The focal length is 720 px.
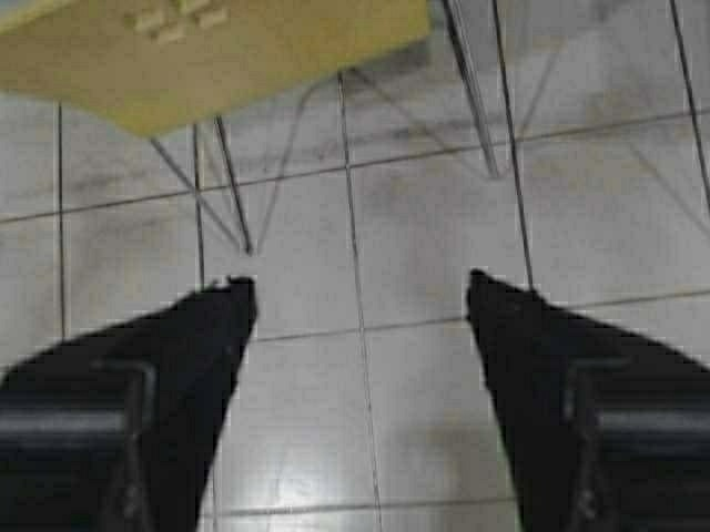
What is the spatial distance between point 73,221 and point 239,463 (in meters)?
0.511

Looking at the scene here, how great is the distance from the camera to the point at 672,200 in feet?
3.448

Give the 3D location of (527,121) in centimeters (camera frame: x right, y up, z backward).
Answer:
(21.5, 19.9, -111.4)

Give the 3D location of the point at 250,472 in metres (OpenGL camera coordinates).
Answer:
(-0.217, -0.350, -1.121)

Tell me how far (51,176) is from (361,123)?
22.24 inches

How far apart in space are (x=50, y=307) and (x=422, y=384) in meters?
0.654

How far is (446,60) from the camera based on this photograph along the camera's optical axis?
1.156m

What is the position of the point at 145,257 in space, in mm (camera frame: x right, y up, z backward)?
(-409, -14, -1207)

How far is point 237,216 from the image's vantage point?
3.900ft

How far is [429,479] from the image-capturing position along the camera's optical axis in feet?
3.483

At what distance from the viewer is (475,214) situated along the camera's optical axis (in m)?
1.110

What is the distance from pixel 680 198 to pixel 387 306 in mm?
463

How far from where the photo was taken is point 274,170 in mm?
1187

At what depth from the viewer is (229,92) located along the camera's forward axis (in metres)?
0.735

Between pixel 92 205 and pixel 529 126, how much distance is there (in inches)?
29.59

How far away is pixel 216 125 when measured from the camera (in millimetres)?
1220

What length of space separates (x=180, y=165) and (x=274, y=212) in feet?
0.653

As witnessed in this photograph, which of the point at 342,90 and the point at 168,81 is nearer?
the point at 168,81

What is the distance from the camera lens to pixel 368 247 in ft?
3.734

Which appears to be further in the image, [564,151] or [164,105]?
[564,151]

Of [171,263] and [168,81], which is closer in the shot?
[168,81]
